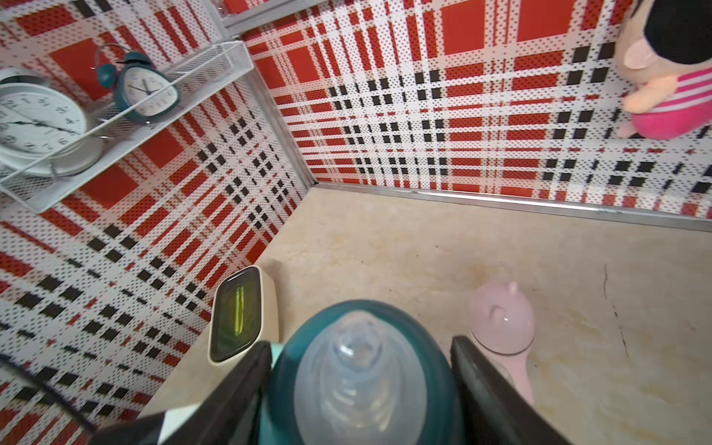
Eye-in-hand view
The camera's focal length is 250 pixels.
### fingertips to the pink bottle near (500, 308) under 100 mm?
No

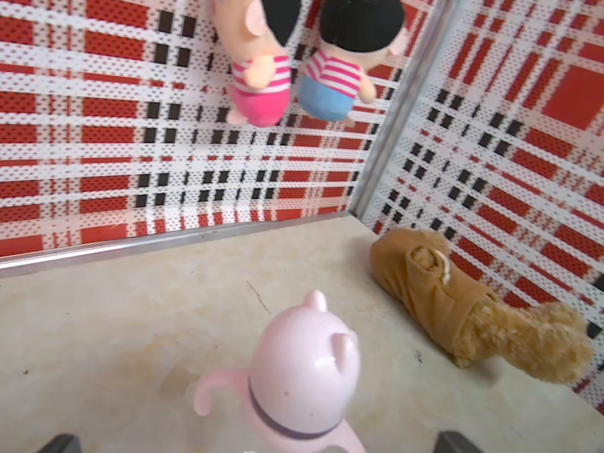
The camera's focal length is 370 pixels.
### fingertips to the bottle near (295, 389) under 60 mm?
No

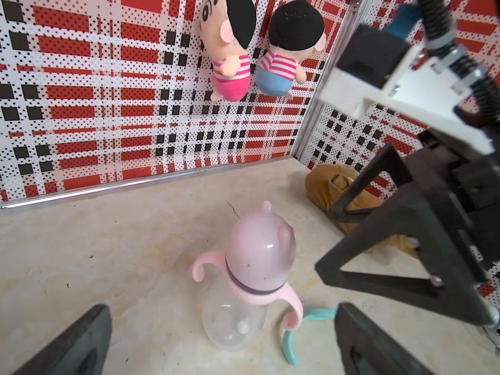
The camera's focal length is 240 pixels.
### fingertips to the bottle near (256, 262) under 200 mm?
Yes

